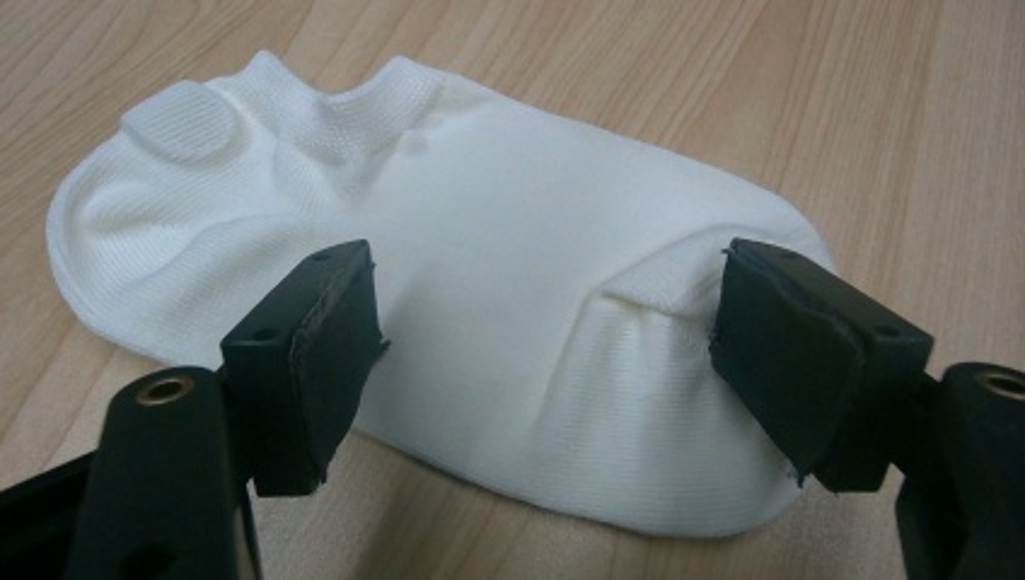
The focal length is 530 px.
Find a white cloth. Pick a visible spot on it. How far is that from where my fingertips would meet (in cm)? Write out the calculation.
Where the fingertips would meet: at (559, 299), depth ≈ 11.2 cm
White cloth: at (545, 228), depth ≈ 10.5 cm
Ahead = object depth - fingertip depth = 10.5 - 11.2 = -0.7 cm
Right of the fingertips ≈ -0.3 cm
Down from the fingertips ≈ -1.4 cm
Total distance = sqrt(ahead^2 + right^2 + down^2) = sqrt((-0.7)^2 + (-0.3)^2 + (-1.4)^2) = 1.6 cm
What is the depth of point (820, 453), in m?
0.068
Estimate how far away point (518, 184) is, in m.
0.110
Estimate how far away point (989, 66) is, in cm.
14.1
